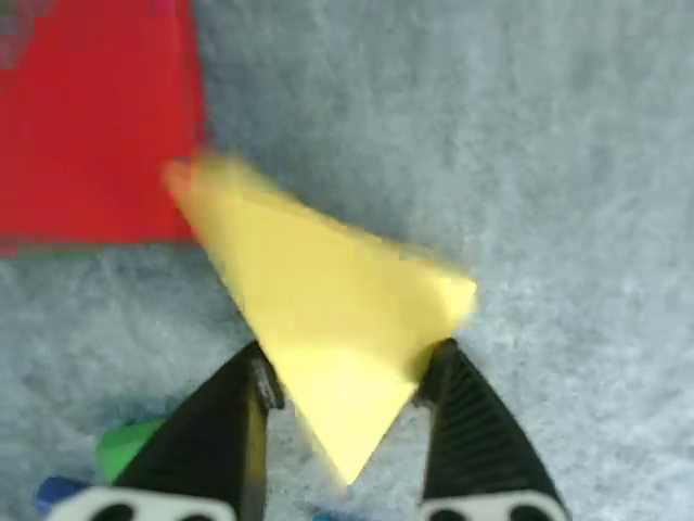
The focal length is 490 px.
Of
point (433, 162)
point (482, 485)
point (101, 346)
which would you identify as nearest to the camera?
point (482, 485)

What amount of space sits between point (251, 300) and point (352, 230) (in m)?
0.026

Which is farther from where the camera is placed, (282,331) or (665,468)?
(665,468)

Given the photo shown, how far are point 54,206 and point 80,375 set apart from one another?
5.0cm

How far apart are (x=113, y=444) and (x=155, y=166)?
76 millimetres

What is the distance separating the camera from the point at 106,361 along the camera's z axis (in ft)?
0.417

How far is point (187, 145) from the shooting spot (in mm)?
98

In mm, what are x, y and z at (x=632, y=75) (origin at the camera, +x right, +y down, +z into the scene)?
(53, -36, 95)

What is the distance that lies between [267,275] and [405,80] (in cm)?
4.8

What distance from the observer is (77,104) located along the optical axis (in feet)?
0.310

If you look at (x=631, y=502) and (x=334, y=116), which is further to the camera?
(x=631, y=502)

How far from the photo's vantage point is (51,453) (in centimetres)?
14.1

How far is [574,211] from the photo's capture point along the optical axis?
107 mm

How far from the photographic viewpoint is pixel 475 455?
0.086 metres

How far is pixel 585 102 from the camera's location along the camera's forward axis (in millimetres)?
98

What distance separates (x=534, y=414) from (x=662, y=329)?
0.038 metres

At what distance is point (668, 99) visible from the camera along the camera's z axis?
0.097 m

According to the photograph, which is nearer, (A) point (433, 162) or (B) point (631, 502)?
(A) point (433, 162)

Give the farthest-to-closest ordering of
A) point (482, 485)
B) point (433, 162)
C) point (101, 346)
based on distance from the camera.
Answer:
point (101, 346) → point (433, 162) → point (482, 485)

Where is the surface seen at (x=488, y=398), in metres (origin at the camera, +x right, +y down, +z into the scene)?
(0.026, 0.028, 0.098)

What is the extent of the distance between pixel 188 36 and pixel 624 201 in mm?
95

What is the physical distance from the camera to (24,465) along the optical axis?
0.144 m

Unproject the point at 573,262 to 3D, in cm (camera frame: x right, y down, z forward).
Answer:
(4.9, 0.0, 11.2)
